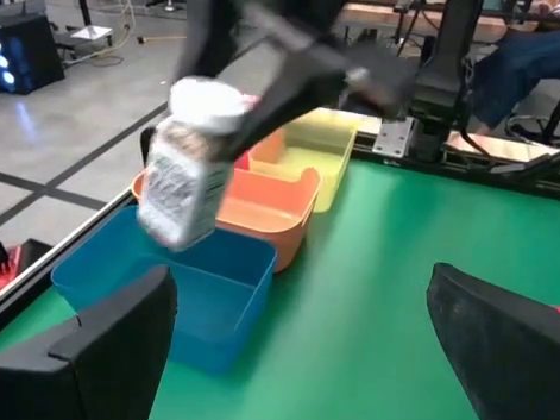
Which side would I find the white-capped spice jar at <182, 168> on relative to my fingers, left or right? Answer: left
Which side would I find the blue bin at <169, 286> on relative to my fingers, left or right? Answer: left
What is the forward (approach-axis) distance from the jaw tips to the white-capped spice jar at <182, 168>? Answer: 13.3 centimeters
